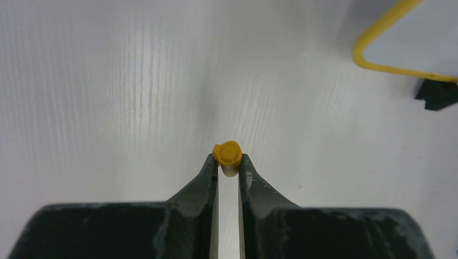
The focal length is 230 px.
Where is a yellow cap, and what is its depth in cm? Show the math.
Pixel: (226, 152)
Edge pixels: (219, 163), (241, 150)
Size in the image = sqrt((241 - 219)**2 + (163 - 150)**2) = 26 px
Real size ~ 1.4 cm
Depth = focal length * real size / size in the image = 230 * 1.4 / 26 = 12.4 cm
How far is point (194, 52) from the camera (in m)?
0.17
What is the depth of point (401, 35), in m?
0.13
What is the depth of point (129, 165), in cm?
19.2
